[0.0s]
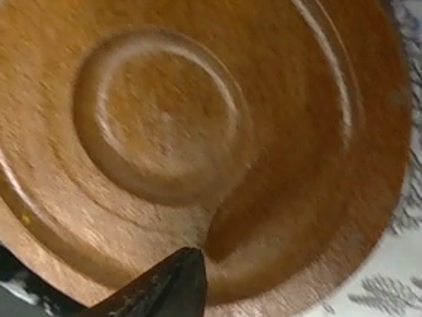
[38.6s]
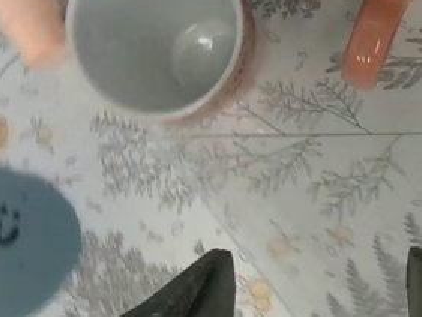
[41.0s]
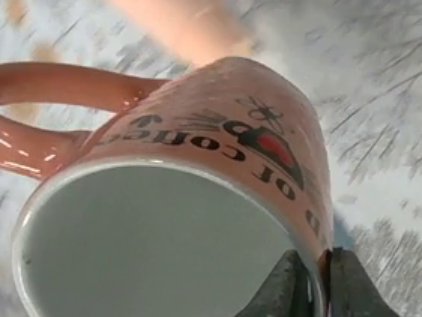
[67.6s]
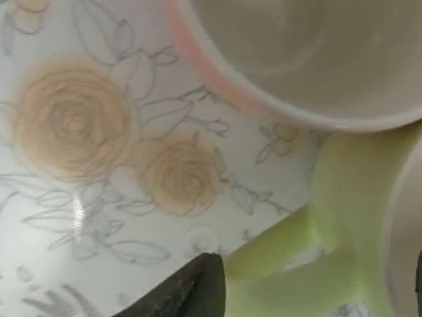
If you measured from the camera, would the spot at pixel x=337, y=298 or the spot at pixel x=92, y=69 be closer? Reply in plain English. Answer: Looking at the spot at pixel x=337, y=298 and the spot at pixel x=92, y=69, the camera sits closer to the spot at pixel x=337, y=298.
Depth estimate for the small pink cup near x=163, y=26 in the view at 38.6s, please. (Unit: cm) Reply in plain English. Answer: The range from the camera to the small pink cup near x=163, y=26 in the view at 38.6s is 31.2 cm.
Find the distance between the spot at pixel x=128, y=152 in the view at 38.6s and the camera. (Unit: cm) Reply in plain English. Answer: The camera sees the spot at pixel x=128, y=152 in the view at 38.6s at a depth of 34.8 cm.
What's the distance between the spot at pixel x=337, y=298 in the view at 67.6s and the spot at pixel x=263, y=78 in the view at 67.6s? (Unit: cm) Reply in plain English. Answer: The distance from the spot at pixel x=337, y=298 in the view at 67.6s to the spot at pixel x=263, y=78 in the view at 67.6s is 9.8 cm.
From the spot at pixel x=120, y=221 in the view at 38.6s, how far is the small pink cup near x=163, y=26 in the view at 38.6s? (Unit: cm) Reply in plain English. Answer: The Euclidean distance from the spot at pixel x=120, y=221 in the view at 38.6s to the small pink cup near x=163, y=26 in the view at 38.6s measures 10.5 cm.
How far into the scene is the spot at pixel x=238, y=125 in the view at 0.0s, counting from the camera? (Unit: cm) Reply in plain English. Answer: From where the picture was taken, the spot at pixel x=238, y=125 in the view at 0.0s is about 14.3 cm away.
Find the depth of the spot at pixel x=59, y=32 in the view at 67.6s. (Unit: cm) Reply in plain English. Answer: The camera depth at the spot at pixel x=59, y=32 in the view at 67.6s is 23.1 cm.
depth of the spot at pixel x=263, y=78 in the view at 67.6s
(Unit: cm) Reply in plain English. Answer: The spot at pixel x=263, y=78 in the view at 67.6s has a depth from the camera of 23.3 cm.
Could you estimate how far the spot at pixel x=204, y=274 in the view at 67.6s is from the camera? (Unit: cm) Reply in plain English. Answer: The spot at pixel x=204, y=274 in the view at 67.6s appears at a camera distance of 12.6 cm.
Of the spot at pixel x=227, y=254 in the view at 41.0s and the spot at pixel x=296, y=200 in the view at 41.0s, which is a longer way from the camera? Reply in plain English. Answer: Checking the spot at pixel x=227, y=254 in the view at 41.0s against the spot at pixel x=296, y=200 in the view at 41.0s, the farther from the camera turns out to be the spot at pixel x=227, y=254 in the view at 41.0s.
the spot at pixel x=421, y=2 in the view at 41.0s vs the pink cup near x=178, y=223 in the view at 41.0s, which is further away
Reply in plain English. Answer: Of the spot at pixel x=421, y=2 in the view at 41.0s and the pink cup near x=178, y=223 in the view at 41.0s, the one sitting further away is the spot at pixel x=421, y=2 in the view at 41.0s.
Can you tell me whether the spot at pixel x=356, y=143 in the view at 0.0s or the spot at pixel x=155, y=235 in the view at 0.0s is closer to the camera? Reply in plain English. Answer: Weighing the spot at pixel x=356, y=143 in the view at 0.0s against the spot at pixel x=155, y=235 in the view at 0.0s for camera distance, the nearer is the spot at pixel x=356, y=143 in the view at 0.0s.
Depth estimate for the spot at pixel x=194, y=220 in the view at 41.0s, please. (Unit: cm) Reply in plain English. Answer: In camera coordinates, the spot at pixel x=194, y=220 in the view at 41.0s has a depth of 16.1 cm.
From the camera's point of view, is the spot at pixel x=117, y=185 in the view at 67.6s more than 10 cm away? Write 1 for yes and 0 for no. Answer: 1
